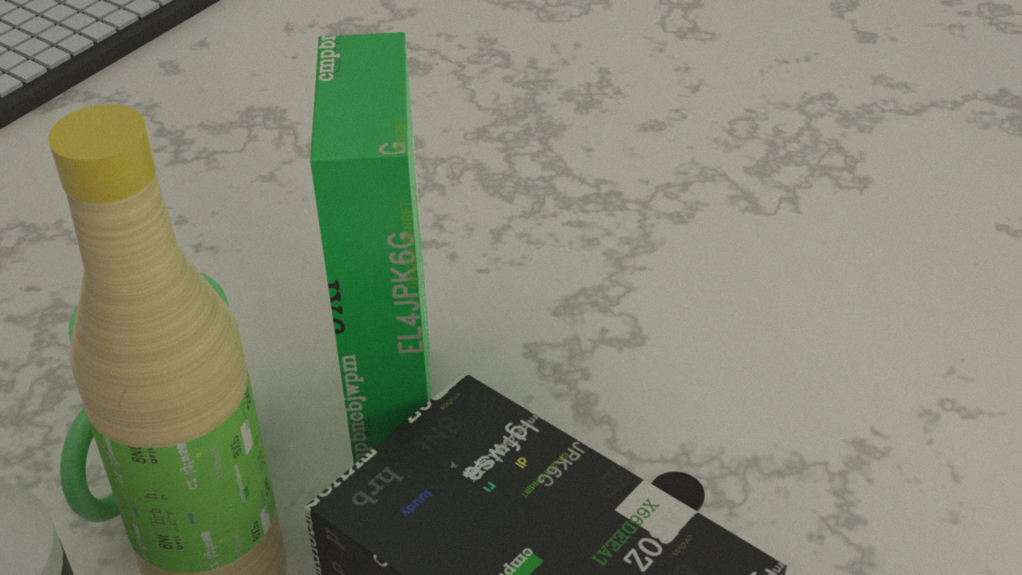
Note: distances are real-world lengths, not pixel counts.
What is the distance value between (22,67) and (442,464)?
18.10 inches

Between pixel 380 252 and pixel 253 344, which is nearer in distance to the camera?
pixel 380 252

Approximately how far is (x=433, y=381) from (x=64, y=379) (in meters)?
0.18

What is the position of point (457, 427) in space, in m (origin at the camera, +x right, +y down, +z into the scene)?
(-0.022, 0.058, 0.552)

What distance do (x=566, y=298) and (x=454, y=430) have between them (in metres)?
0.16

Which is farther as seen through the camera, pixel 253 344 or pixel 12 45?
pixel 12 45

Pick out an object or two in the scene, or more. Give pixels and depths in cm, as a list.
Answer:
- box (371, 230): 50.4 cm

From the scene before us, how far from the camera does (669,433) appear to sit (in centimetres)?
62.6

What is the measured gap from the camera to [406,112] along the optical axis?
0.50m

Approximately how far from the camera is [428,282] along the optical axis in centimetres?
70.7

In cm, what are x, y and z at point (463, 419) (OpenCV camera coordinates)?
(-2.0, 5.5, 55.6)

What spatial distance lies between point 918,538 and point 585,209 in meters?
0.27

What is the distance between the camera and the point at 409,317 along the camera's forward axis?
0.54 metres

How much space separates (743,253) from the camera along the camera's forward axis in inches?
28.39

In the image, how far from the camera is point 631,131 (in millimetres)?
806

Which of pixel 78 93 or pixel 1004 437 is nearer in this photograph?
pixel 1004 437

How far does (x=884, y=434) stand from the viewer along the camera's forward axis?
0.62 m

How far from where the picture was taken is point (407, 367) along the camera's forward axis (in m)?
0.56
